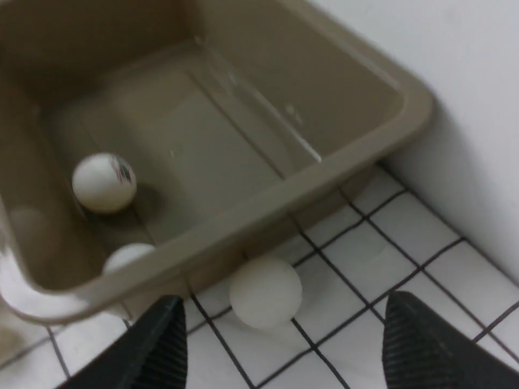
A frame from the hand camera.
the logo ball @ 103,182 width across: 4 cm
